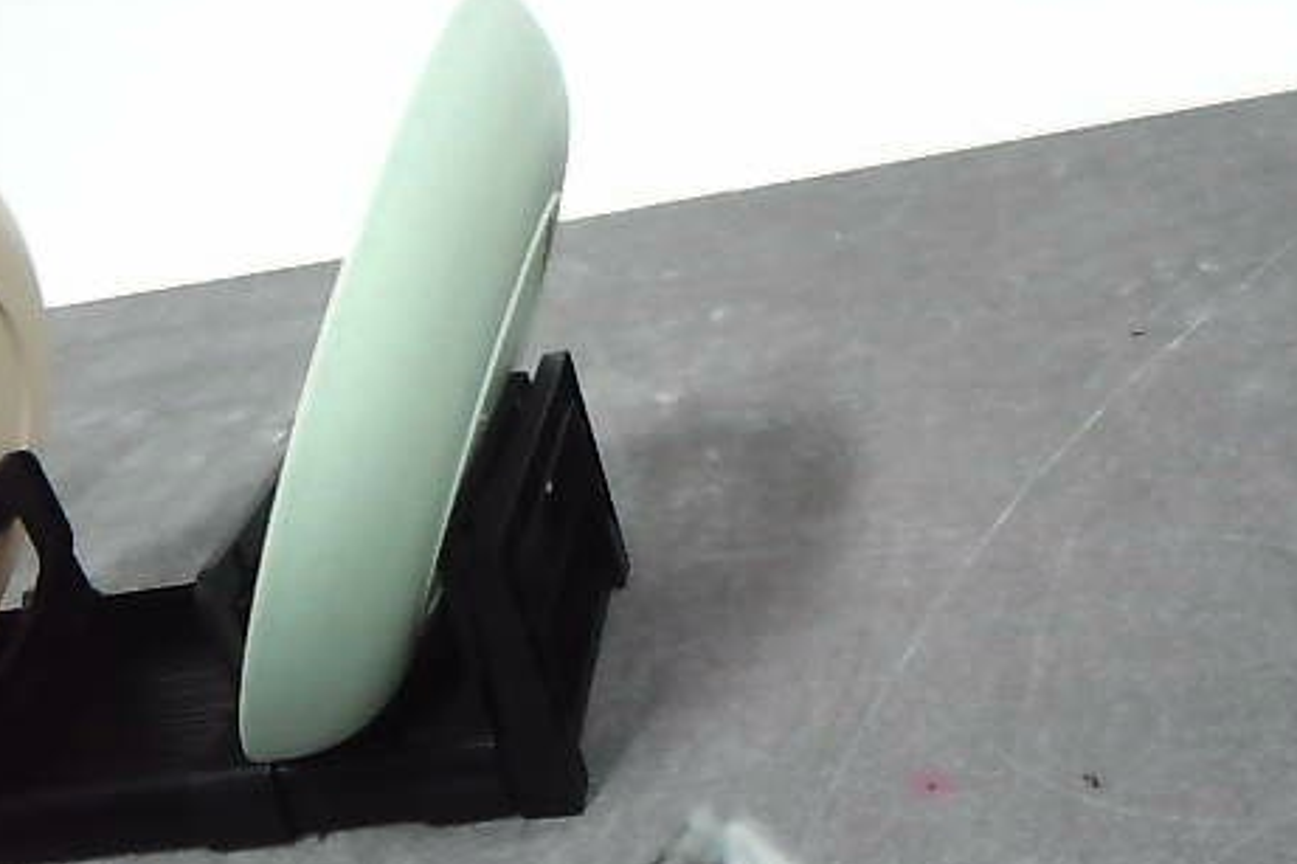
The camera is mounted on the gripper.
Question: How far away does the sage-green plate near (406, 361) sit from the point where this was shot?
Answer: It's about 0.235 meters away.

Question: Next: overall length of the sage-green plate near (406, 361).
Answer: It measures roughly 0.175 meters.

